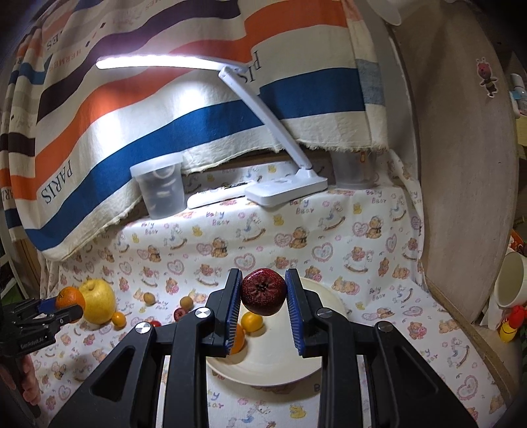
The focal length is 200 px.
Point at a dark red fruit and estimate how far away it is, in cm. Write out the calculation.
Location: (264, 290)
Endpoints: (252, 312), (273, 270)
Apparent span = sqrt((273 - 252)^2 + (312 - 270)^2) = 47 px
Actual span: about 2.7 cm
Depth = focal length * actual span / apparent span = 200 * 2.7 / 47 = 11.5 cm
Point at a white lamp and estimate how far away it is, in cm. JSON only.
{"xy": [280, 191], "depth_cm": 30.0}
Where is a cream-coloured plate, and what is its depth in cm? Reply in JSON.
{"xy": [269, 360], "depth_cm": 19.9}
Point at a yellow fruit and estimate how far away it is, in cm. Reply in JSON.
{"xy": [251, 321], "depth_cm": 23.8}
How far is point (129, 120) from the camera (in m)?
0.301
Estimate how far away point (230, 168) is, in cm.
41.8
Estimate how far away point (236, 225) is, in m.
0.319
